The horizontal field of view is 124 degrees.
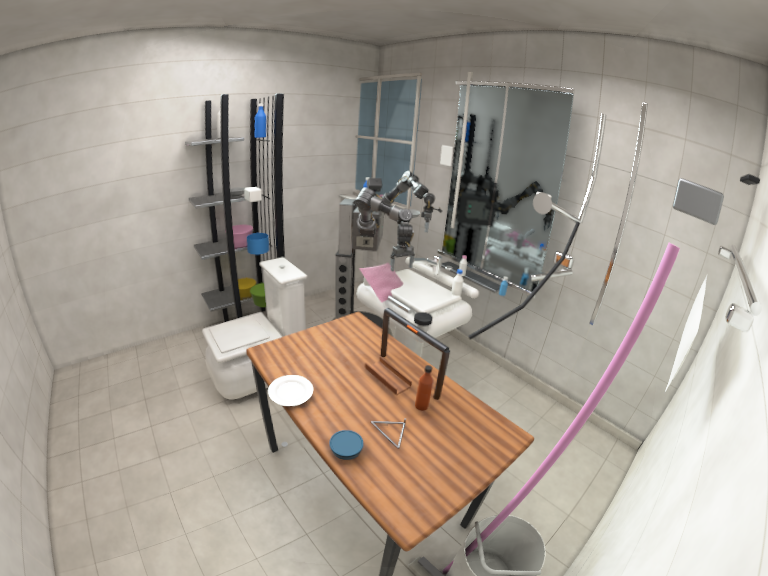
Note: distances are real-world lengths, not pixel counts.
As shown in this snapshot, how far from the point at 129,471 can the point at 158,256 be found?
1.767 metres

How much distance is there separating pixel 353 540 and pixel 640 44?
3268 millimetres

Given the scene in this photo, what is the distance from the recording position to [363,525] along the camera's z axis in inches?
62.63

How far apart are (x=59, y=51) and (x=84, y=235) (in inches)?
58.75

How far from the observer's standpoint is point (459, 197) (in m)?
2.609

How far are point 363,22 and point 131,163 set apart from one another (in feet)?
7.015

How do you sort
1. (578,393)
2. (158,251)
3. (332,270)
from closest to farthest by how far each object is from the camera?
1. (578,393)
2. (158,251)
3. (332,270)

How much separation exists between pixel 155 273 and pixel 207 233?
0.590 m

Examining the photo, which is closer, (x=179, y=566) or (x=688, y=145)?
(x=179, y=566)

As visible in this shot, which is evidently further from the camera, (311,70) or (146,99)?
(311,70)

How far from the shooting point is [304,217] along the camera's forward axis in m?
3.418

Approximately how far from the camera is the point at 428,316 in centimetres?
189.0

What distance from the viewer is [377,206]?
1851 mm

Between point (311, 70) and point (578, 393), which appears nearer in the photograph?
point (578, 393)

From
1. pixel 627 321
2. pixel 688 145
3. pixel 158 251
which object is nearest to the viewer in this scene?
pixel 688 145

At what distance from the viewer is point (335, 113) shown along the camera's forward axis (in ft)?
10.320

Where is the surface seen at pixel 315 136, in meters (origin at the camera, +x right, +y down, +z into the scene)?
(-0.652, -1.442, 3.124)

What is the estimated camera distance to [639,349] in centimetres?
193.4

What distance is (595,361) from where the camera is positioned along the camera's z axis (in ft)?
7.300

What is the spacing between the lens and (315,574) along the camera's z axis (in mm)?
1304

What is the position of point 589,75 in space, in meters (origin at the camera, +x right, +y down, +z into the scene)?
(1.328, -1.373, 1.735)

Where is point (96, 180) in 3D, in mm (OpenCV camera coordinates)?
(-2218, -829, 2017)

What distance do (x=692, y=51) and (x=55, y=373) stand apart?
5.280 m
